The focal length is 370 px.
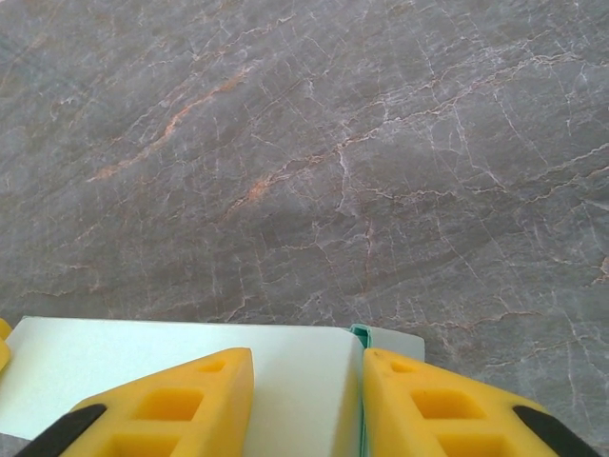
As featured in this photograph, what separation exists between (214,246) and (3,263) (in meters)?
0.252

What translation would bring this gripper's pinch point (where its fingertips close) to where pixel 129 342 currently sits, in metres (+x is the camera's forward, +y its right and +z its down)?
(0.029, -0.059, 0.003)

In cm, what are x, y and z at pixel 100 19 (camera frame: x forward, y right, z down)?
(40.9, -23.1, -22.8)

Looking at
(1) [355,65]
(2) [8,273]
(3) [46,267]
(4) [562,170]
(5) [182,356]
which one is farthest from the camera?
(2) [8,273]

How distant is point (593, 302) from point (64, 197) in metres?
0.401

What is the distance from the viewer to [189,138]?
0.295 m

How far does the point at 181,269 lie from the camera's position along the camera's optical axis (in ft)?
0.858

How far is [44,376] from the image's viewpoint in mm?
129

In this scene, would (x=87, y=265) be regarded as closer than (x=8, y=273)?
Yes

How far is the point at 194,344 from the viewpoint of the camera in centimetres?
11.1

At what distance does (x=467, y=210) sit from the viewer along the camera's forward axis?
19.4cm

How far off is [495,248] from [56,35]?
527mm

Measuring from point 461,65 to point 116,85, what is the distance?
0.315 meters

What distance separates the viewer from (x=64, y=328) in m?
0.140

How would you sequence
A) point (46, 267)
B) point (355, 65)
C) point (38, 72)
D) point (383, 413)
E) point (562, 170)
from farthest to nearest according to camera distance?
point (38, 72) > point (46, 267) > point (355, 65) > point (562, 170) > point (383, 413)

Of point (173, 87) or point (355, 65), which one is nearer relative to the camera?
point (355, 65)

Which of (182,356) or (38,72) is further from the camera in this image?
(38,72)

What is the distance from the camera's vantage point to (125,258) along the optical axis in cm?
28.8

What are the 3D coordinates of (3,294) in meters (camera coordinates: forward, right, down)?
(0.342, -0.283, 0.064)

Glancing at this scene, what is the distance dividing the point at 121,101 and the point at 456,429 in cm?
38.2

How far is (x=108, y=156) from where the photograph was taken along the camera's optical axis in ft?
1.093

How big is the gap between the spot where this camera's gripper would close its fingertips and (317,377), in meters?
0.007

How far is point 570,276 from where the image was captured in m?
0.167

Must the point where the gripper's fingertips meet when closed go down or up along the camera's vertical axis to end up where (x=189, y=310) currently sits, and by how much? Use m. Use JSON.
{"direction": "down", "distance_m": 0.022}

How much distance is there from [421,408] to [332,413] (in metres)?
0.020

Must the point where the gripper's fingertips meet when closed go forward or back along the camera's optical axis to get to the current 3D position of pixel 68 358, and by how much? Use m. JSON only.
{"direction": "forward", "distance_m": 0.036}

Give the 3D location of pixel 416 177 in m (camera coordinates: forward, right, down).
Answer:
(0.210, 0.061, -0.027)
